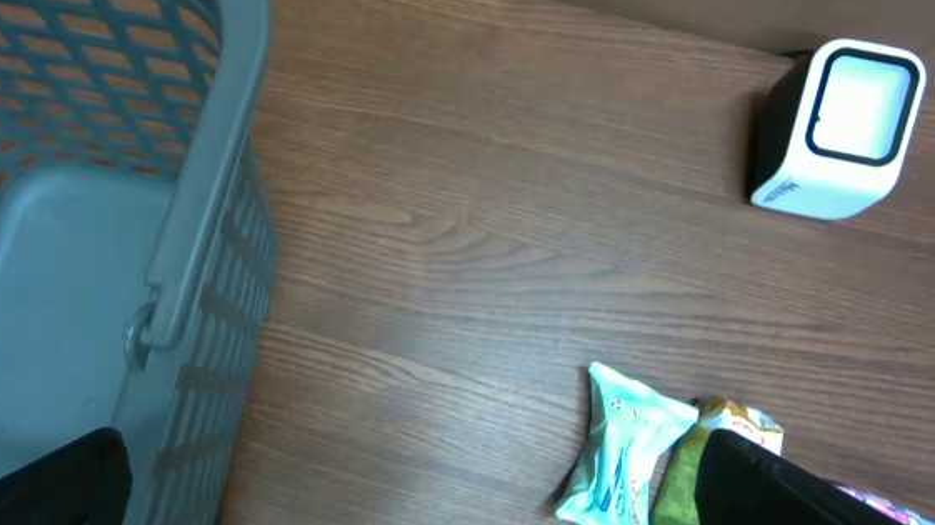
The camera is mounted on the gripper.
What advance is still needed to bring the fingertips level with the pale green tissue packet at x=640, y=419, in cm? Roughly 24.4 cm
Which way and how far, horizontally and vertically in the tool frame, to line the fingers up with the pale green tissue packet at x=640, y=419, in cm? Right by 17.8 cm / down by 20.8 cm
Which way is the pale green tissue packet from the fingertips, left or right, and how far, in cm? Right by 17.8 cm
